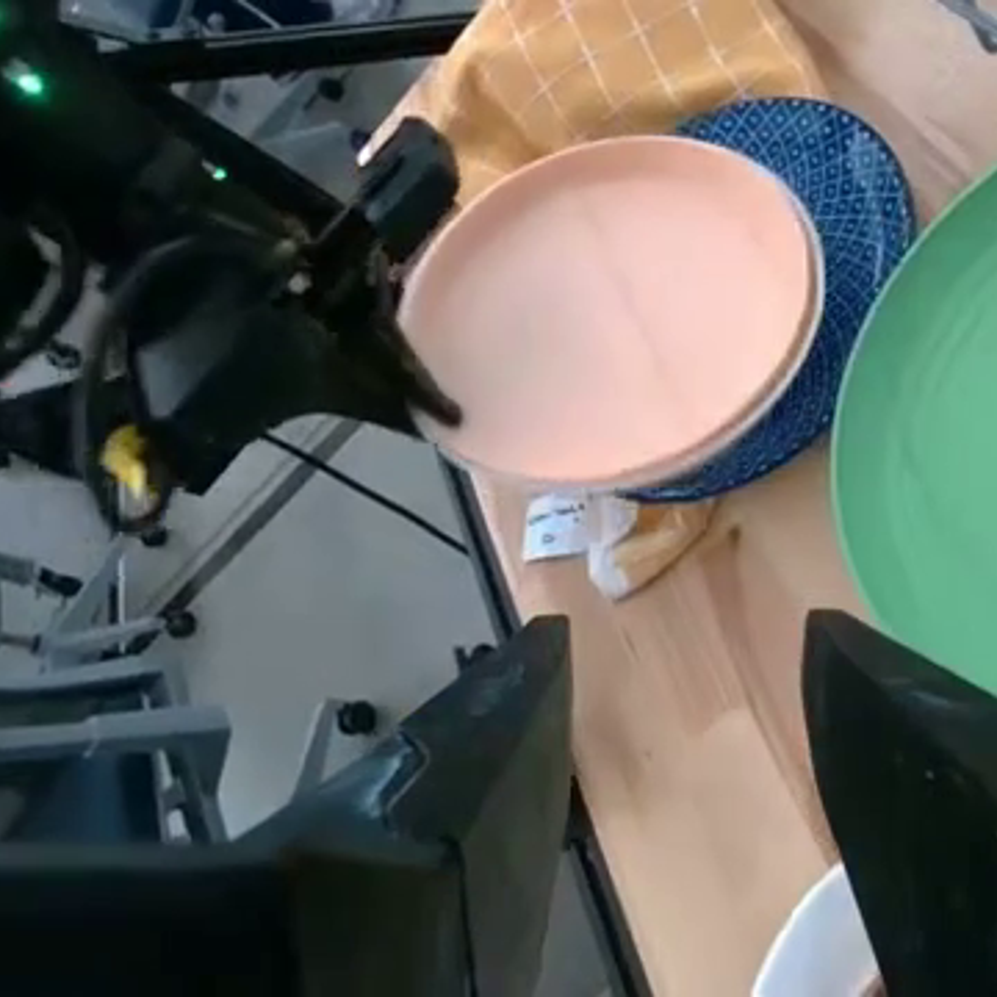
In normalised coordinates running from -1 at the left edge to +1 at the right edge, is the blue plate at (801, 137)'s horizontal coordinate negative or positive? positive
Which side should I shove the blue plate at (801, 137) from, left or right, so it slides out of the frame across the closer side edge? left
